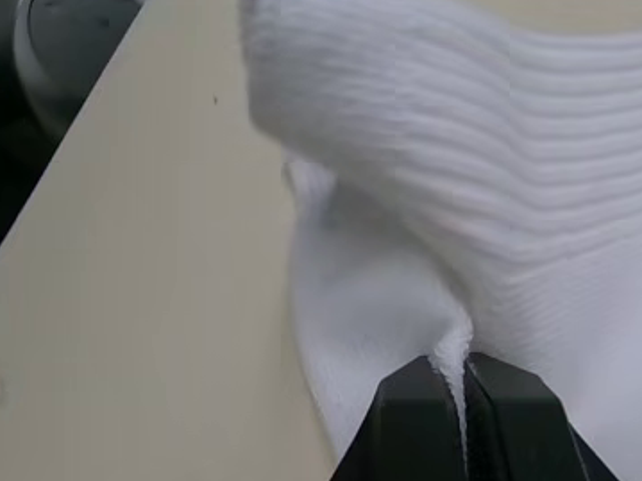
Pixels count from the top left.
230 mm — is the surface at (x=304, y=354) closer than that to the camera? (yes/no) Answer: yes
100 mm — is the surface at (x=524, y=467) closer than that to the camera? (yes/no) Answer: yes
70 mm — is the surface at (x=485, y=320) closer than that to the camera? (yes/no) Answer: no
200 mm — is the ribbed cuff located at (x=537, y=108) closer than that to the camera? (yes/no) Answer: yes
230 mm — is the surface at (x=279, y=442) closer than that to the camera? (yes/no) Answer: yes
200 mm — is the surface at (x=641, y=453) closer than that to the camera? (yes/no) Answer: yes
